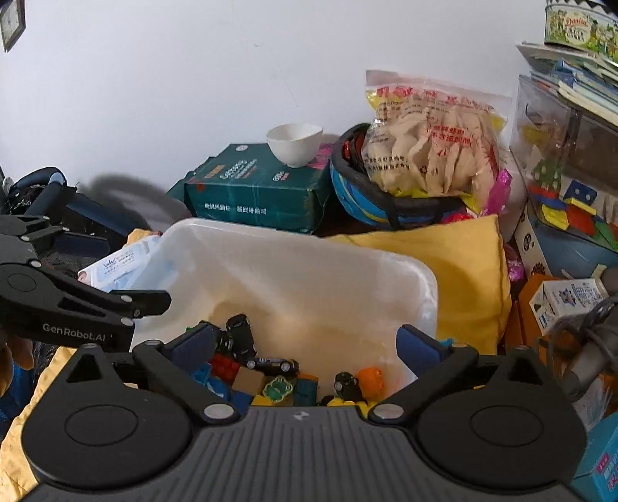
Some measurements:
(1) Distance of the yellow cloth located at x=457, y=270 from the lens?
Solution: Around 296 mm
(2) At what distance from the camera does the red brick located at x=224, y=365 appear?
Solution: Around 285 mm
(3) How much distance separates the camera from the surface at x=104, y=463?
Solution: Around 31 mm
(4) Depth reading at the surface at x=265, y=165?
Solution: Around 495 mm
(5) Find the depth of the surface at x=350, y=38.
Solution: Around 377 mm
(6) For this image, determine the depth of the surface at x=265, y=156.
Solution: Around 521 mm
